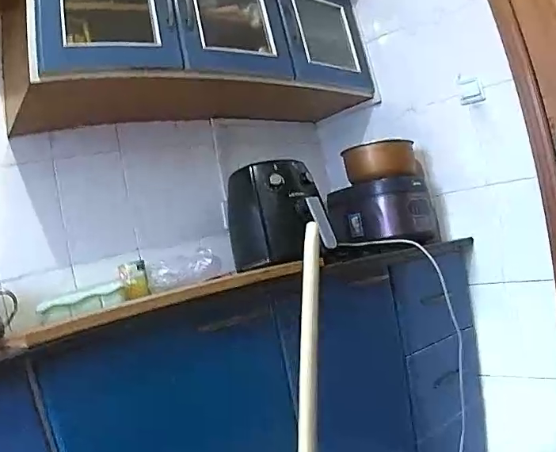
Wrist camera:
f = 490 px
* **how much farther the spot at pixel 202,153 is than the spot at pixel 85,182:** 0.25 m
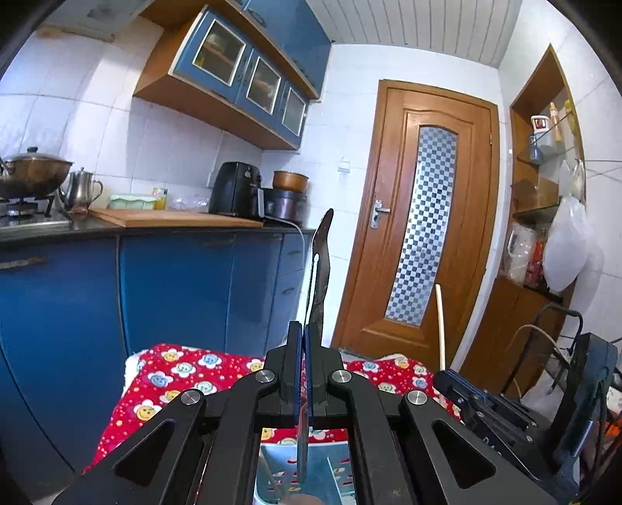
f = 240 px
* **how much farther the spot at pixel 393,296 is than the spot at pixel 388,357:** 0.92 m
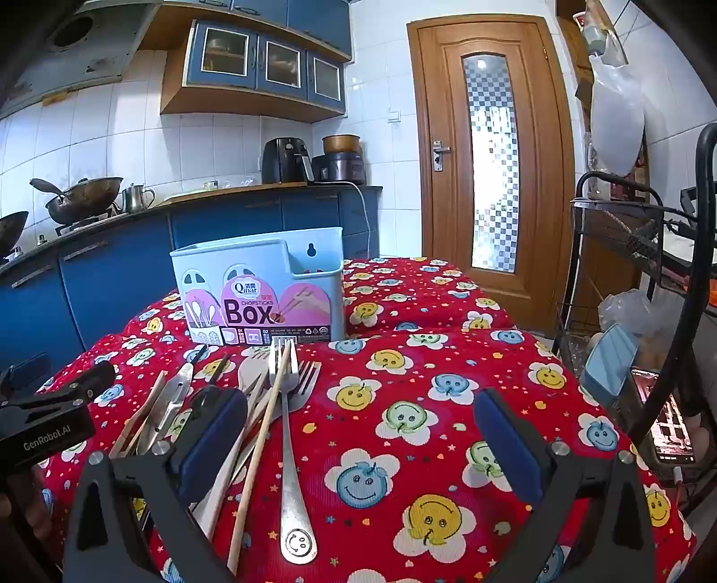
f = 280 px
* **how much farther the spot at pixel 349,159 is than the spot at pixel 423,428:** 1.23 m
